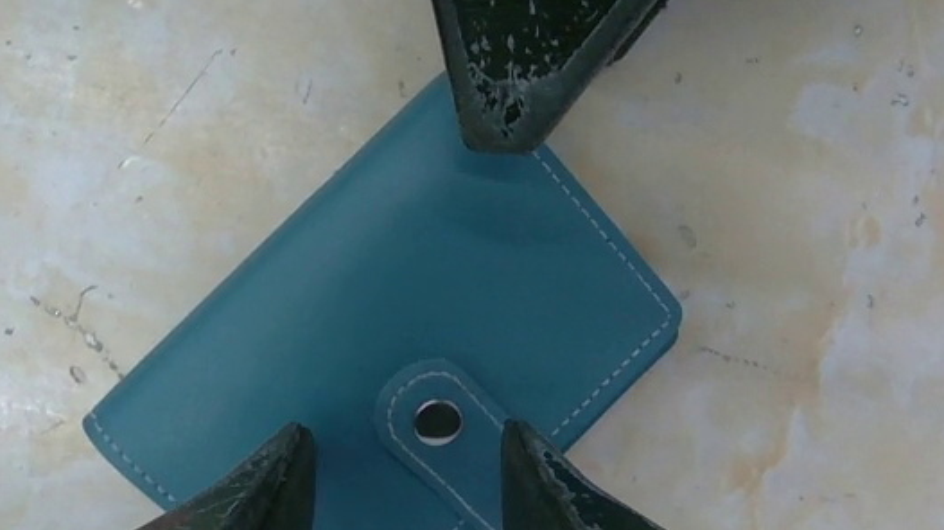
Question: how far forward along the gripper's pointing direction is the blue case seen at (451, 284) relative to the finger tips
Tell me briefly.
Answer: Around 2.4 centimetres to go.

Question: how far left or right do the fingers have to go to be in line with the blue case
Tell me briefly.
Answer: Probably 0.9 centimetres right.

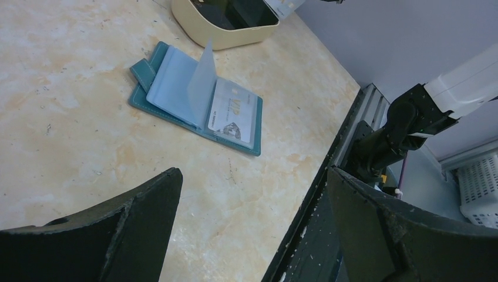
Question: how far forward along the gripper's pointing direction is the blue case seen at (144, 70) relative to the finger tips
Tell me briefly.
Answer: Around 14.8 centimetres to go.

Question: how far left or right do the fingers have to go to be in line with the blue case
Tell me briefly.
Answer: Probably 11.6 centimetres left.

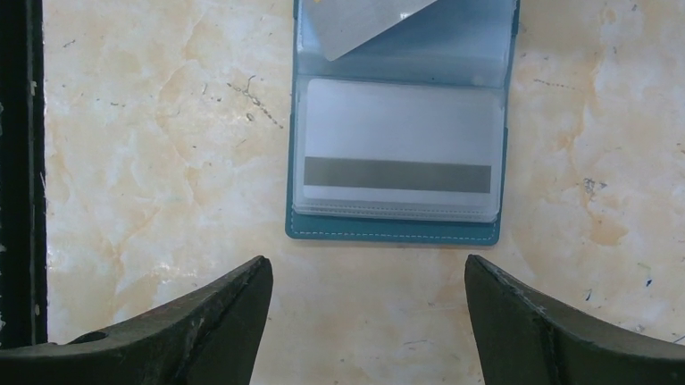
Question: how far forward along the gripper's pointing direction is the silver VIP card relative to the finger tips
Tell me briefly.
Answer: Around 7.5 centimetres to go.

Question: how far left or right do the fingers have to go to be in line with the silver VIP card
Tell me briefly.
Answer: Probably 0.7 centimetres left.

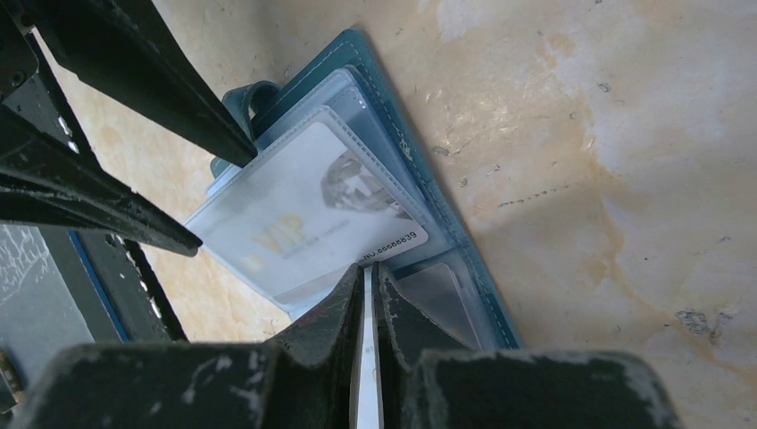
Question: how far forward along the gripper's pointing direction is the pale credit card relative to the finger tips
Tell me briefly.
Answer: Around 0.6 centimetres to go.

Question: how far left or right do the fingers have to go to be in line with the pale credit card
Tell me briefly.
Answer: Probably 2.1 centimetres left.

